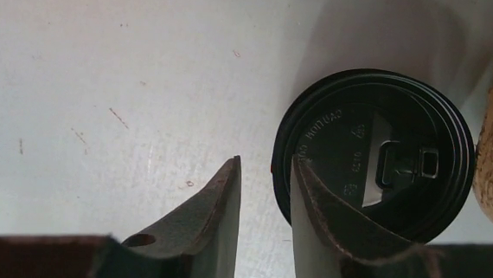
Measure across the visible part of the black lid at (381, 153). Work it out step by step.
True size ≈ 9.2 cm
Edges: (276, 137), (473, 167)
Size in the image = √((473 − 276)² + (167 − 137)²) = 199 px
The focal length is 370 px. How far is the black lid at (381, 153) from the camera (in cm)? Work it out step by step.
Depth = focal length × true size ÷ size in the image = 370 × 9.2 ÷ 199 = 17.1 cm
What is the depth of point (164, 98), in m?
0.21
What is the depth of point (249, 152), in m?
0.22
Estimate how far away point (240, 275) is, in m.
0.26
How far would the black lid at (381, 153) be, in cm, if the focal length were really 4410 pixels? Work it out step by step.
Depth = focal length × true size ÷ size in the image = 4410 × 9.2 ÷ 199 = 203.9 cm
